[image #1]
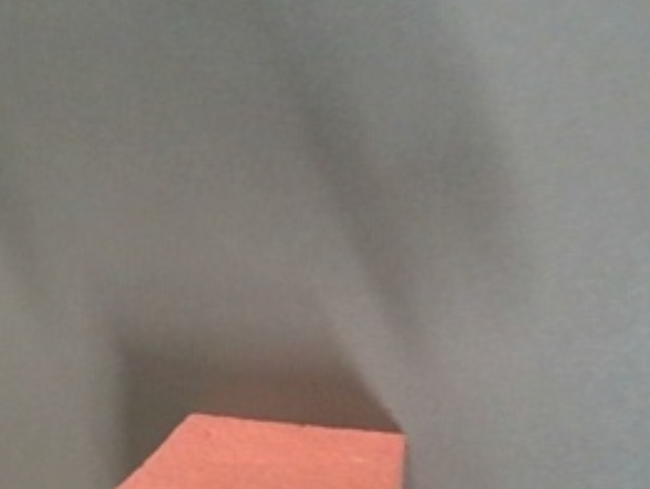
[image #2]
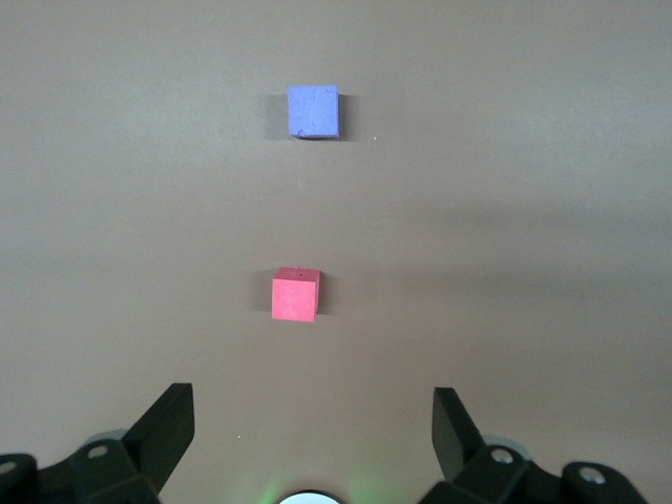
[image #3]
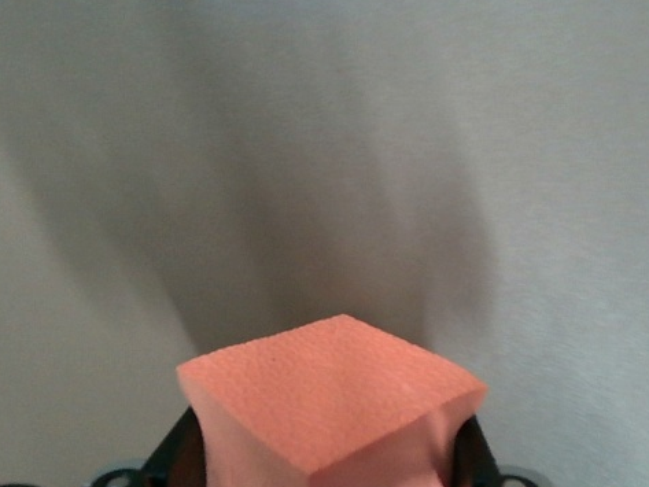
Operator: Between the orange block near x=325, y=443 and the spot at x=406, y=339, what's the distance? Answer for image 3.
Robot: 0.071 metres
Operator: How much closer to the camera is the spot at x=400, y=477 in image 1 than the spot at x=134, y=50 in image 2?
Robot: 0.312 metres
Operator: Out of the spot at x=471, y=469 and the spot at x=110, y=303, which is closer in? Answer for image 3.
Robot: the spot at x=471, y=469
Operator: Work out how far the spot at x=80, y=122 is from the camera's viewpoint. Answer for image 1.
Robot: 0.252 metres
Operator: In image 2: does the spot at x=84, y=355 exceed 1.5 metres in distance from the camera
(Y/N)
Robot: N
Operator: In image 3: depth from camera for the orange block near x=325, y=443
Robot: 0.112 metres
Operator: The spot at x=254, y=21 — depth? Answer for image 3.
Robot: 0.164 metres
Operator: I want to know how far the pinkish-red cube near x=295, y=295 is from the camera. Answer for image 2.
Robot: 0.562 metres
